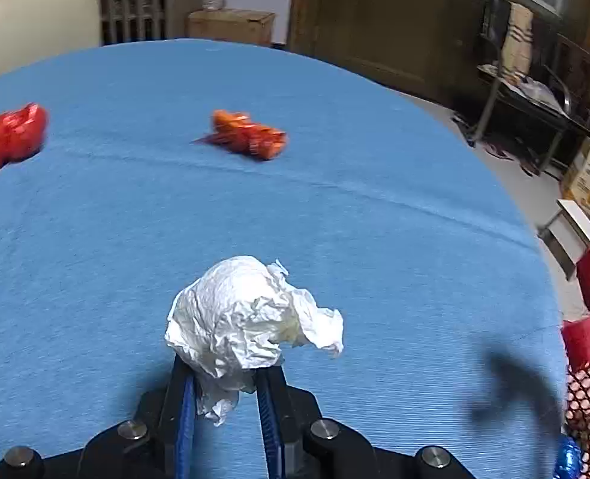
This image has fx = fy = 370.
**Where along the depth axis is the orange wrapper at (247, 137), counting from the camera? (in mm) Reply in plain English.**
Roughly 324 mm from the viewpoint.

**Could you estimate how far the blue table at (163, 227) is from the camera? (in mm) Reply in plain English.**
It's about 252 mm away.

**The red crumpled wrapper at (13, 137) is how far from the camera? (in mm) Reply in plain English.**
Somewhere near 260 mm.

